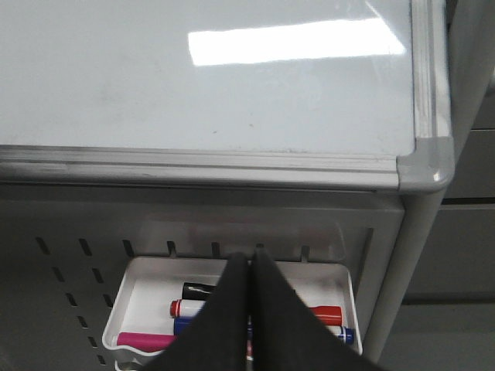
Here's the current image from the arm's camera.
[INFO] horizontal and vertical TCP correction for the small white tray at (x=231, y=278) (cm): left: 0.6 and up: 1.4
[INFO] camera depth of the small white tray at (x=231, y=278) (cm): 9.5
